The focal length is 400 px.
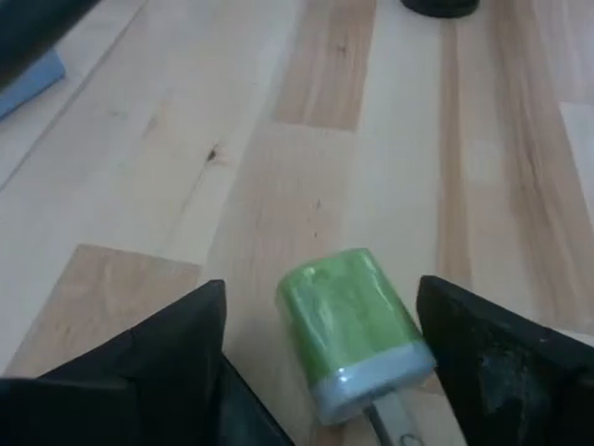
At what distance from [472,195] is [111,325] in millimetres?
133

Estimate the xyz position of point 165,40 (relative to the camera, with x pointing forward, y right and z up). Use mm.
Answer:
(209, -69, 96)

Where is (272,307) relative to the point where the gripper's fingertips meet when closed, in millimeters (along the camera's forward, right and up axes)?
(15, -16, -6)

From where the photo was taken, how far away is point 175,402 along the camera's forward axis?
70mm

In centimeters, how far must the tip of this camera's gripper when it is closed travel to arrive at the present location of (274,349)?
2.4

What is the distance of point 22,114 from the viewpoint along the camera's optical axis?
175 millimetres

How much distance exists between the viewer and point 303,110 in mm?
177

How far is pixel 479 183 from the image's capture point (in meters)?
0.154

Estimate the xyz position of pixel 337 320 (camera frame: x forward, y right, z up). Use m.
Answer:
(0.092, 0.009, -0.022)

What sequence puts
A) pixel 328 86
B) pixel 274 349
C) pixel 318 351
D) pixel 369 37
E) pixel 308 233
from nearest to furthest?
pixel 318 351
pixel 274 349
pixel 308 233
pixel 328 86
pixel 369 37

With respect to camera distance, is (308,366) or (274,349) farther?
(274,349)

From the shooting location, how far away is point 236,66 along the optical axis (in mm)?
195

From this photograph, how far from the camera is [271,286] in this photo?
12.9cm

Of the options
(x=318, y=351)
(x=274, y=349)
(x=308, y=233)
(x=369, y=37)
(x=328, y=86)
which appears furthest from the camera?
(x=369, y=37)

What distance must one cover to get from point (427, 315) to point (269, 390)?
0.048 meters

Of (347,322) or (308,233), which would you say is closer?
(347,322)

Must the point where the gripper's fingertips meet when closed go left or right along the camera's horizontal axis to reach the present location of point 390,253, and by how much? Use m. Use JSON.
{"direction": "right", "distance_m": 0.023}

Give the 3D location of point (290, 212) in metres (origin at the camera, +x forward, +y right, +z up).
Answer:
(0.145, -0.003, 0.004)

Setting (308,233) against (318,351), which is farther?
(308,233)

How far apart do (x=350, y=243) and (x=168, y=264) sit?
0.203 ft

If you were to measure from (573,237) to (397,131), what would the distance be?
0.247 ft

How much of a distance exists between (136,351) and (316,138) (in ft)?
0.400

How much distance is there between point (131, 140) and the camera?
16.7cm

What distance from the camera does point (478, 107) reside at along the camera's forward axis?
0.588 feet

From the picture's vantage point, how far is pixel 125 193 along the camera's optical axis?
15.0 cm

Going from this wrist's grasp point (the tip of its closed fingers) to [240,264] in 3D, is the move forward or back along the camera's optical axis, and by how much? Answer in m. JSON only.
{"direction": "forward", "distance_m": 0.024}

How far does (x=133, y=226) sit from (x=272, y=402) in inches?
3.07
